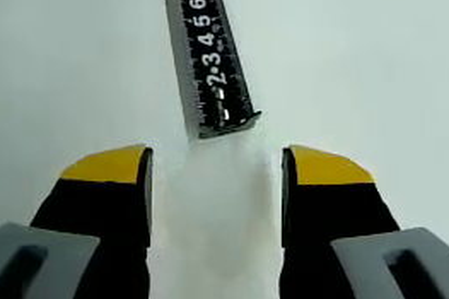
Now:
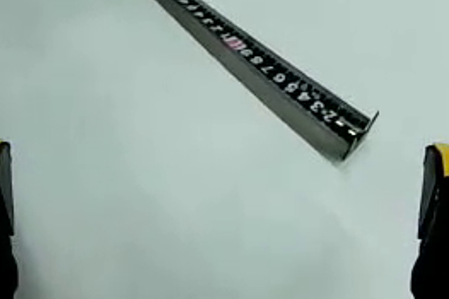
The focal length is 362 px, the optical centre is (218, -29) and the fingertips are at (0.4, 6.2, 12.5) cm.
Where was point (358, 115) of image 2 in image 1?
[246, 99]
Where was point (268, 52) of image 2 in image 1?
out of view
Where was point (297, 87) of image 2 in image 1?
[208, 25]
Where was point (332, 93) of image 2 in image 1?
[238, 55]
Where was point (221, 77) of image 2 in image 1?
out of view
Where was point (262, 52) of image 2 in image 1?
out of view
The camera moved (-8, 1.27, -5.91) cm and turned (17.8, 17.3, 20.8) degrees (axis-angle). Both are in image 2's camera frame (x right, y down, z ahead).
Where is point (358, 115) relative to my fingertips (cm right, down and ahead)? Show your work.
In image 1: (246, 99)
Lens distortion: too large to triangulate
Depth by eye ≈ 17.9 cm
Right of the camera ≈ 7.8 cm
Down from the camera ≈ 8.0 cm
Offset = (right, down, depth) − fingertips = (7.8, 8.0, 17.9) − (0.4, 6.2, 12.5) = (7.4, 1.8, 5.4) cm
If I closed now, would that point be between the fingertips? no
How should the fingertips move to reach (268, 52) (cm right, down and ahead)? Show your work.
In image 1: out of view, so can't triangulate
Depth by eye ≈ 23.0 cm
Right of the camera ≈ 3.3 cm
Down from the camera ≈ 5.3 cm
Offset = (right, down, depth) − fingertips = (3.3, 5.3, 23.0) − (0.4, 6.2, 12.5) = (2.9, -0.9, 10.5) cm
If I closed now, would that point be between the fingertips? no
